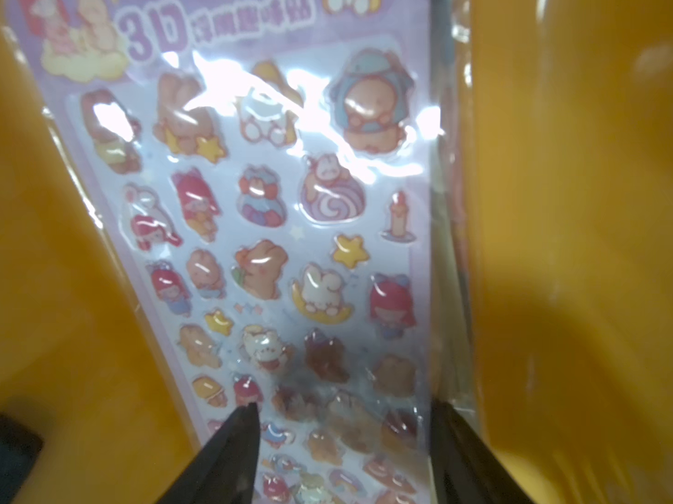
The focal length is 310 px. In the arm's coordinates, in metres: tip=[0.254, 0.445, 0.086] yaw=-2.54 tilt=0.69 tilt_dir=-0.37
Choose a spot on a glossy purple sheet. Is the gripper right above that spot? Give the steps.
Glossy purple sheet: pixel (272, 209)
Spot straight below the gripper: (350, 417)
Error right in the image: about -0.009 m
Error up in the image: about 0.057 m
Image right, in the arm's axes = (cos(yaw), sin(yaw)) = (cos(-2.54), sin(-2.54)) = (-0.824, -0.566)
Image up, in the arm's axes = (-sin(yaw), cos(yaw)) = (0.566, -0.824)
Move = error right * image right + error up * image up = -0.009 * (-0.824, -0.566) + 0.057 * (0.566, -0.824) = (0.040, -0.042) m
New position = tip + move = (0.254, 0.445) + (0.040, -0.042) = (0.294, 0.403) m
Length of the move = sqrt(0.040^2 + (-0.042)^2) = 0.058 m
Lined up (within 0.02 m)? 0.058 >= 0.02, so no
